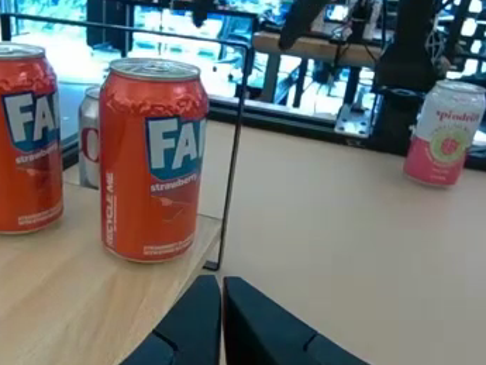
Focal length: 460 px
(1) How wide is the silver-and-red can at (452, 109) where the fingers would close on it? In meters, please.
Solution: About 0.069 m, judging by the image.
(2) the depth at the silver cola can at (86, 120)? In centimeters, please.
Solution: Its depth is about 39.2 cm.
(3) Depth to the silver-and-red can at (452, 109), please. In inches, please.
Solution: 21.9 in.
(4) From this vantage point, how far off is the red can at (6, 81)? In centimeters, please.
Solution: The camera is 27.4 cm from the red can at (6, 81).
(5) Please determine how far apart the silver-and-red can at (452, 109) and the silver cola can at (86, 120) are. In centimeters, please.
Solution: Somewhere around 45.2 cm.
